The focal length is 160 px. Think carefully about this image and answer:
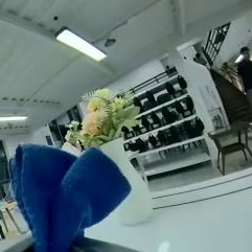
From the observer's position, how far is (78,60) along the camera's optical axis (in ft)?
10.034

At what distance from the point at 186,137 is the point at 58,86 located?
300.6cm

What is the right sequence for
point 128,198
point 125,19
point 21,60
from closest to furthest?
point 128,198 → point 21,60 → point 125,19

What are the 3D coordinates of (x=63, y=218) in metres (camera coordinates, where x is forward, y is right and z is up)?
(0.077, -0.033, -0.053)

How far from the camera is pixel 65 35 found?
1827 mm

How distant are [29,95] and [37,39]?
5.716ft

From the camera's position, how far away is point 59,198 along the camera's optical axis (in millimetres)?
81

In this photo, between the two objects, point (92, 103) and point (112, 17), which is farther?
point (112, 17)

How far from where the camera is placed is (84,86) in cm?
432.1

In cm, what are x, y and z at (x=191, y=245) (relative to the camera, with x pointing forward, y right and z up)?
(23.2, 12.5, -18.2)

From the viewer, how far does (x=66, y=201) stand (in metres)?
0.081

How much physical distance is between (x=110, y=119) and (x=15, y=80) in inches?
120.44

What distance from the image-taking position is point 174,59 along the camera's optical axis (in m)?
3.634

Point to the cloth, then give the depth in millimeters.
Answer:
(59,207), 78 millimeters

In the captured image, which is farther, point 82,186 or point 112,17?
point 112,17

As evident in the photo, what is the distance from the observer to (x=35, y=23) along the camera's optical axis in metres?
1.745

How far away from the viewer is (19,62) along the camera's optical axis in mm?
2186

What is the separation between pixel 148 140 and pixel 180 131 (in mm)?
657
